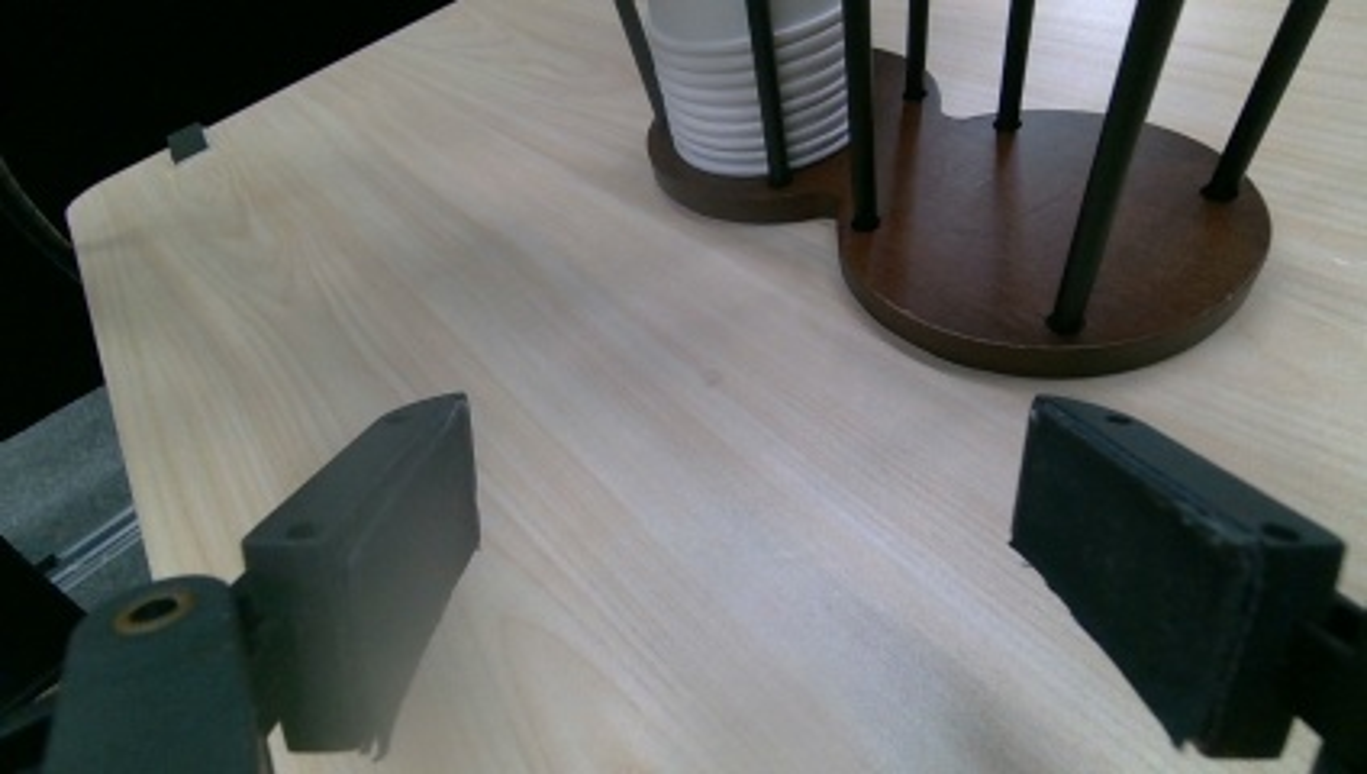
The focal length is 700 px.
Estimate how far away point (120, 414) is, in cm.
25.0
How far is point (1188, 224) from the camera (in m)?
0.18
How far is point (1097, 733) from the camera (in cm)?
11.9
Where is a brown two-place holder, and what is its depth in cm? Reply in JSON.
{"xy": [1094, 198], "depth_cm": 13.7}
